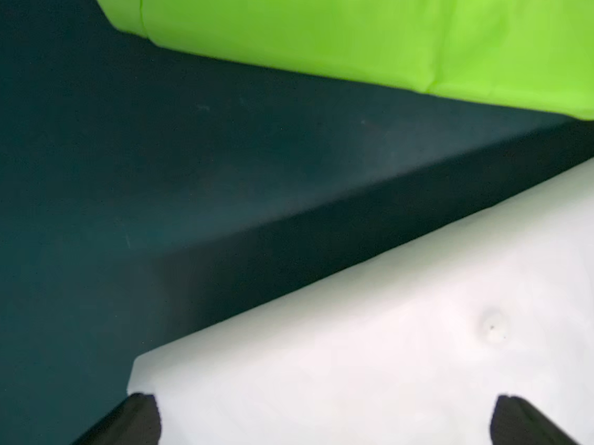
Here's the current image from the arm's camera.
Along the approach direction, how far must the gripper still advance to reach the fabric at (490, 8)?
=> Only counting the approach direction, the fabric at (490, 8) is forward of the fingertip plane by 9.6 cm.
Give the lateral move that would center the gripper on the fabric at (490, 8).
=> For the fingers to line up with the fabric at (490, 8), the hand should shift 6.4 cm to the right.
